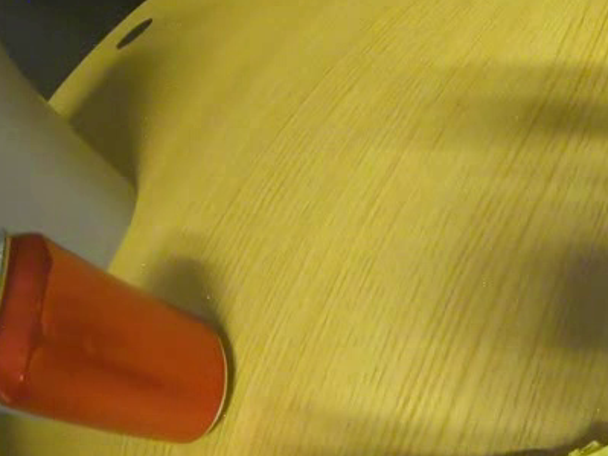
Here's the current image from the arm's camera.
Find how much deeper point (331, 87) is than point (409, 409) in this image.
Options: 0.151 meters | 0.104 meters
0.104 meters
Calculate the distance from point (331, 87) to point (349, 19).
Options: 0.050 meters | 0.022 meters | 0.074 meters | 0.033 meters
0.074 meters
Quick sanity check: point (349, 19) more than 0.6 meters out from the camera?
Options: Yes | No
No
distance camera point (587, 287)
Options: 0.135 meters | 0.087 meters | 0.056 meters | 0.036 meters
0.135 meters
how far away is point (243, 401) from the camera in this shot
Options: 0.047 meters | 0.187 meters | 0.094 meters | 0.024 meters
0.187 meters
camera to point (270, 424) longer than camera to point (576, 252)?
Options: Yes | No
Yes
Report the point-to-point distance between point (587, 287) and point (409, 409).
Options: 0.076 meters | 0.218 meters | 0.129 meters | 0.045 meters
0.076 meters
